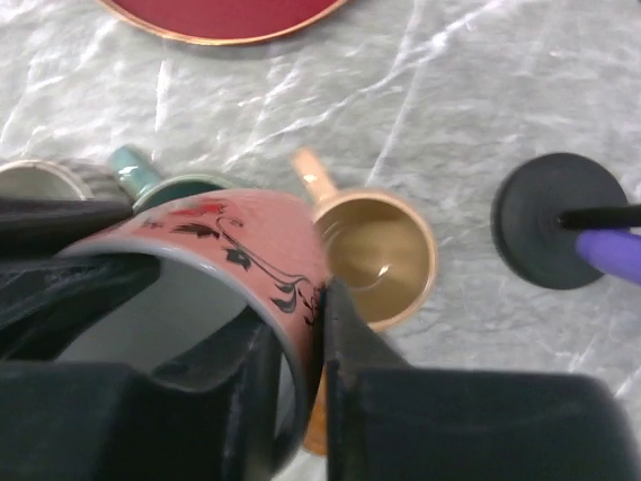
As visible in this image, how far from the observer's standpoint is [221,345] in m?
0.088

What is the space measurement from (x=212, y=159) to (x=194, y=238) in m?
0.275

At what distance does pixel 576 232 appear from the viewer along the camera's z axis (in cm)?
36.0

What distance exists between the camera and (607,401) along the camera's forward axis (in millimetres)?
33

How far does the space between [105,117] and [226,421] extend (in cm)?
36.8

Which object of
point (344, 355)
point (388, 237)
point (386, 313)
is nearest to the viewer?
point (344, 355)

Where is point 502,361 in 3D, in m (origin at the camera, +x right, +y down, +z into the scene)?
(0.155, 0.102, 0.376)

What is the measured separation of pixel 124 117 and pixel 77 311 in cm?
29.8

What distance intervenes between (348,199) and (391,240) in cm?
9.0

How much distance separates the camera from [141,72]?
369mm

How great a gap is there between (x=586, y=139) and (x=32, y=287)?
0.420 metres

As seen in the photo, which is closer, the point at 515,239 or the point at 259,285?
the point at 259,285

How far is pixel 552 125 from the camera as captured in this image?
378 mm

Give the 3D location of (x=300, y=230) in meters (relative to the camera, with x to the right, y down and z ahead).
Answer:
(-0.007, -0.004, 0.154)

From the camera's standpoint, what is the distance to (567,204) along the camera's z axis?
1.182 ft

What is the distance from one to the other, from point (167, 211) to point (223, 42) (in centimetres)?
27.9

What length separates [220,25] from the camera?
1.198ft

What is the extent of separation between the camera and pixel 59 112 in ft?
1.204

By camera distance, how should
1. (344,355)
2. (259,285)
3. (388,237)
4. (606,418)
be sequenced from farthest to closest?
(388,237), (259,285), (344,355), (606,418)

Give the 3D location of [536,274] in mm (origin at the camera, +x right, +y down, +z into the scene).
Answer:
(178, 28, 364)

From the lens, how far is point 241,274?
10.7 centimetres

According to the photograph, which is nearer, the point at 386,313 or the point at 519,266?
the point at 386,313

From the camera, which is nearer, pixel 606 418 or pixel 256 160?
pixel 606 418
